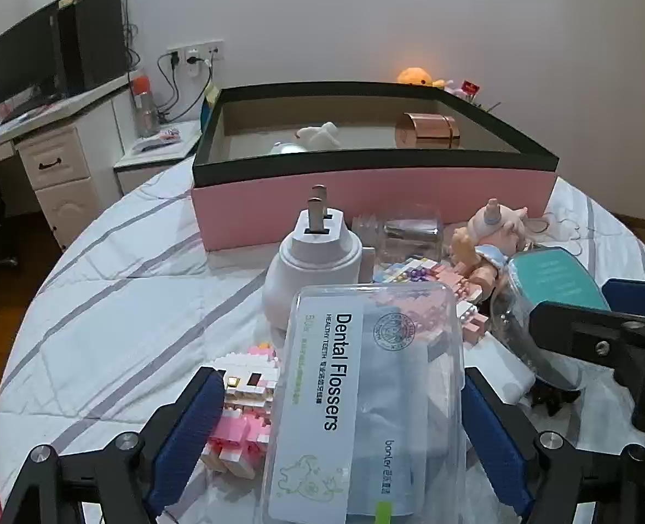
**Depth check: which is nearer the camera, the point at (600, 180) or the white plug adapter seen at (314, 260)? Reply in plain English.**
The white plug adapter seen at (314, 260), I think.

**What depth would a depth sensor at the camera report for the point at (191, 323) in m? Reply in plain English.**
Roughly 0.163 m from the viewpoint.

**Quick one: depth of the point at (128, 155) in m? Reply in plain English.**
The camera is 1.057 m from the point at (128, 155).

**Report the point-to-point distance between the point at (600, 180) and the white plug adapter seen at (314, 260). Answer in m. Reply in plain English.**
It's about 2.174 m.

**how far away is the point at (381, 49) from the point at (239, 508)
Answer in m. Reply in plain English.**
~1.420 m

**Which is the closer of the two, the point at (239, 508) or the point at (381, 49)? Reply in plain English.**
The point at (239, 508) is in front.

